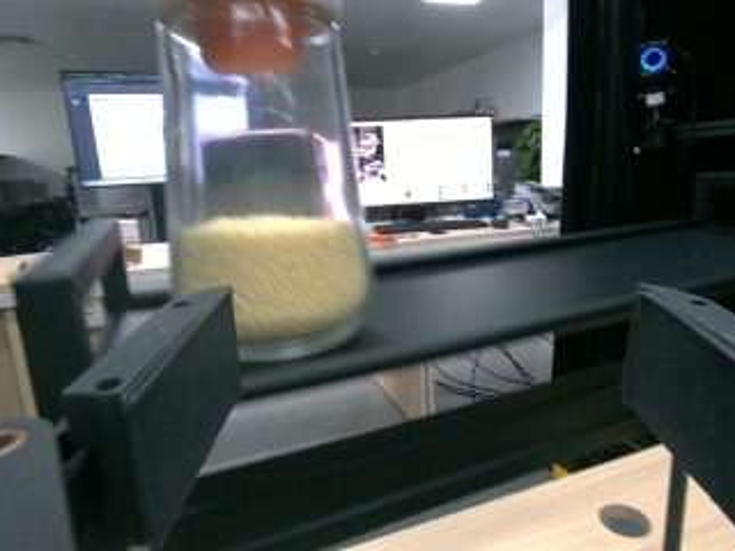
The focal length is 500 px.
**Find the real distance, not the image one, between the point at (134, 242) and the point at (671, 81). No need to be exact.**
Roughly 148 centimetres.

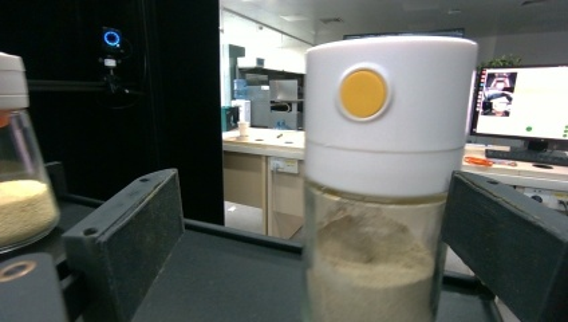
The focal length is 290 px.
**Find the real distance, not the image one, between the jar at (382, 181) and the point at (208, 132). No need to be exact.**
Roughly 150 centimetres.

